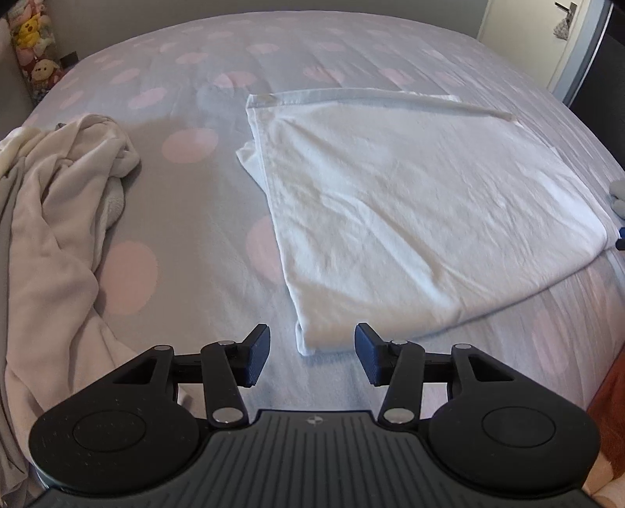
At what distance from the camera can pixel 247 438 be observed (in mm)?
52

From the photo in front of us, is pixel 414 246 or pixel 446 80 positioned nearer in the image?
pixel 414 246

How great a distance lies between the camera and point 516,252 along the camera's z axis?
25.6 cm

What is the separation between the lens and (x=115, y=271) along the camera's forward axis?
0.710 feet

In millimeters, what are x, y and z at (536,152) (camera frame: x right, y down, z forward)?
(394, -191, 377)

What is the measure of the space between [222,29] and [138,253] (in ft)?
2.39

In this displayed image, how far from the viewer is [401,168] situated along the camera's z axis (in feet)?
0.98

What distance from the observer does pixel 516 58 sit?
4.455 ft

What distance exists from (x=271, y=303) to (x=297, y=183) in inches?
4.87

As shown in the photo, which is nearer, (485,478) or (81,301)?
(485,478)

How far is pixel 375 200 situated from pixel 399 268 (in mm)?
73

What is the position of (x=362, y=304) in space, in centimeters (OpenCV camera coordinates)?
(3.6, 3.3, 21.7)

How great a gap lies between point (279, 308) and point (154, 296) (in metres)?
0.10

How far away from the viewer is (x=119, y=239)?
233 millimetres

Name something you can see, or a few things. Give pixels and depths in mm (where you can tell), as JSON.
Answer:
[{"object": "folded white garment", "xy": [410, 203], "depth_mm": 269}, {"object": "wide bed", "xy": [187, 219], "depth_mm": 249}, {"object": "door", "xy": [519, 35]}]

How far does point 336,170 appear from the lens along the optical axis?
286 mm

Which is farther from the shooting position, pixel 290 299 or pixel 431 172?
pixel 431 172

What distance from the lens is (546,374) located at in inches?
7.71
